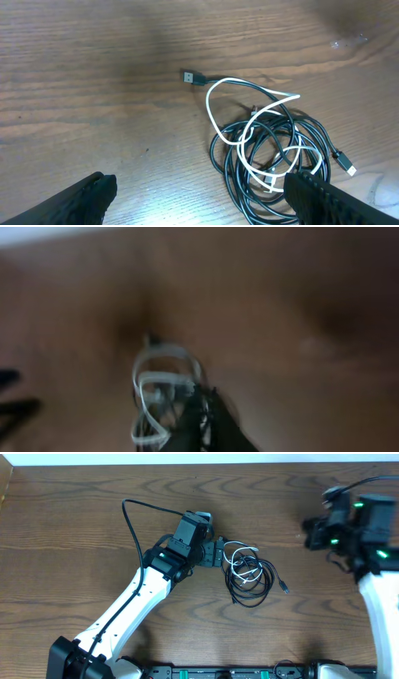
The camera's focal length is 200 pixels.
To line the gripper up with the free USB plug near (189, 77), it needs to move 0.6 inches left.
Relative to the camera, the free USB plug near (189, 77) sits at a depth of 10.6 inches.
